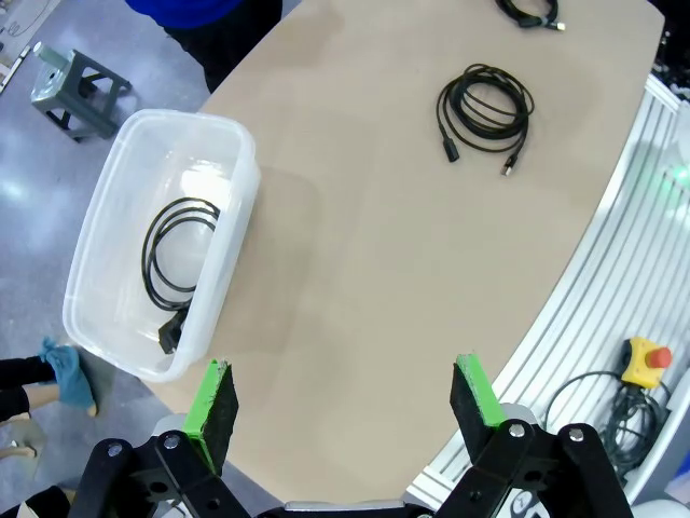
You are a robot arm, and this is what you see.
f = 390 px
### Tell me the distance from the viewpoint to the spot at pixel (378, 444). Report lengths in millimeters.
485 mm

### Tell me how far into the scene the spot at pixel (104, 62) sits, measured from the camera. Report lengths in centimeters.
173.9 cm

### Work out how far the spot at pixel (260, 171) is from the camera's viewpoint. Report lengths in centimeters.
54.2 cm

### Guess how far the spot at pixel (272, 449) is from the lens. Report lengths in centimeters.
49.9 cm

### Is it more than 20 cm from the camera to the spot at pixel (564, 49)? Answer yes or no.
yes

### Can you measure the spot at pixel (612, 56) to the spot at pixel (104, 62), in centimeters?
237.9 cm

